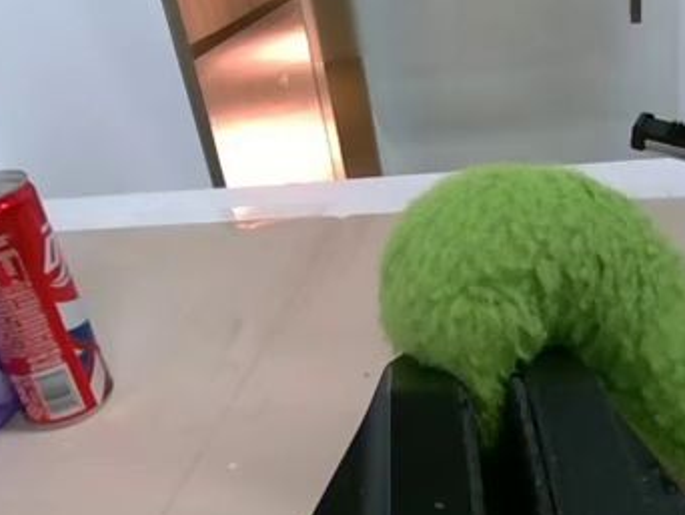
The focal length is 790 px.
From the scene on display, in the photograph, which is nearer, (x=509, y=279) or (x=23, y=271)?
(x=509, y=279)

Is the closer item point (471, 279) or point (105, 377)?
point (471, 279)

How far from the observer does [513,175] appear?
8.8cm

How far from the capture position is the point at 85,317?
1.519 feet

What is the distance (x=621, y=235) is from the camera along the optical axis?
0.09m

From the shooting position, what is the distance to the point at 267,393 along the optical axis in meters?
0.46

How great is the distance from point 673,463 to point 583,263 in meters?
0.03

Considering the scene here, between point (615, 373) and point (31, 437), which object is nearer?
point (615, 373)

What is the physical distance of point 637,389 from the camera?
87 mm

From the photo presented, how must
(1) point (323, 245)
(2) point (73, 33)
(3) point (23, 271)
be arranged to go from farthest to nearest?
1. (2) point (73, 33)
2. (1) point (323, 245)
3. (3) point (23, 271)

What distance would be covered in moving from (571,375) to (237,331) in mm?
459

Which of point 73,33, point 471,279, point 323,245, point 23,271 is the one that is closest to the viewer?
point 471,279

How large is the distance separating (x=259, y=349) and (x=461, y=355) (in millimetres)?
429

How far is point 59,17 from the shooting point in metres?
0.97

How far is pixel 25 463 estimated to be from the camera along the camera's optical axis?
0.43 m

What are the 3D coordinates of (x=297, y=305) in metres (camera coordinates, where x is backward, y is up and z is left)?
(-0.546, -0.034, 0.030)

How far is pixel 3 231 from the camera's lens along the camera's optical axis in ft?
1.37

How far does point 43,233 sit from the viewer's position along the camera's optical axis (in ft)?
1.43

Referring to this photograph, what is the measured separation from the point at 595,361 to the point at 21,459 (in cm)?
41.8

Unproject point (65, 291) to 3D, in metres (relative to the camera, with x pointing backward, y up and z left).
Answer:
(-0.450, -0.020, 0.154)

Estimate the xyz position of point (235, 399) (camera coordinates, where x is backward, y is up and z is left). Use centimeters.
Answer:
(-45.7, -8.3, 6.2)

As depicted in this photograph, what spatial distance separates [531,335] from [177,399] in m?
0.41

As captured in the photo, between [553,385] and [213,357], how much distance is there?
1.447 ft
